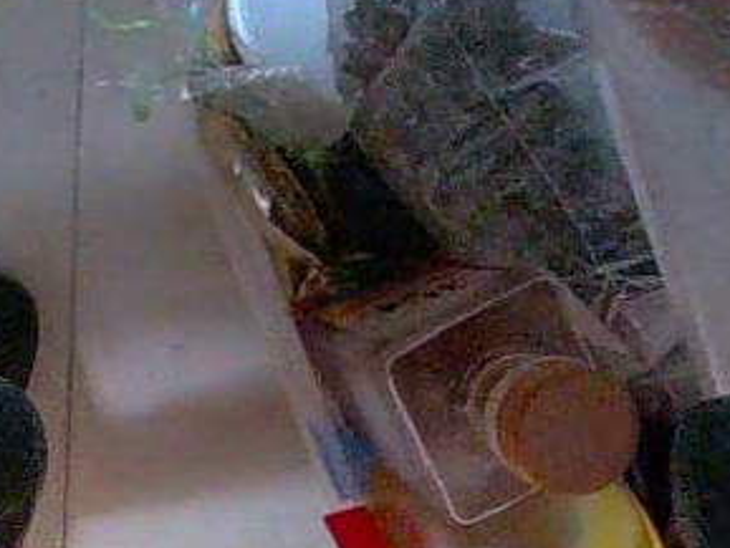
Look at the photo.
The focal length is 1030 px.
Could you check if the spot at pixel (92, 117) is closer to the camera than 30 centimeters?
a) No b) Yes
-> a
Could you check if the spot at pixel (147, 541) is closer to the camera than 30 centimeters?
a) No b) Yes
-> a
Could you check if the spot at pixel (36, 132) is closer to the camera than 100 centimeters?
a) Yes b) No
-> a
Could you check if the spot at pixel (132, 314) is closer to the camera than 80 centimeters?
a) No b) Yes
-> b
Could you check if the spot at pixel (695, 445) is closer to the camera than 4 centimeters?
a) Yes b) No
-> b
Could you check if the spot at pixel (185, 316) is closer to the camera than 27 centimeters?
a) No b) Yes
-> a
